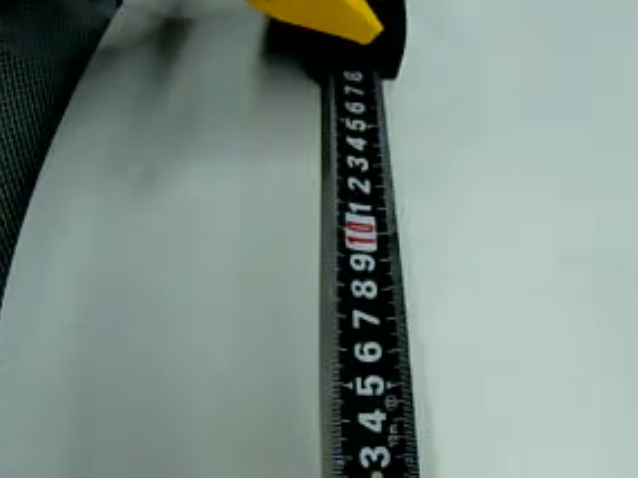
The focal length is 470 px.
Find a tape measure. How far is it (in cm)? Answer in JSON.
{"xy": [373, 474], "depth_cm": 11.2}
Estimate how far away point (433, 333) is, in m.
0.146
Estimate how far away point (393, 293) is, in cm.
13.9
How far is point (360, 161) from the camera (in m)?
0.160
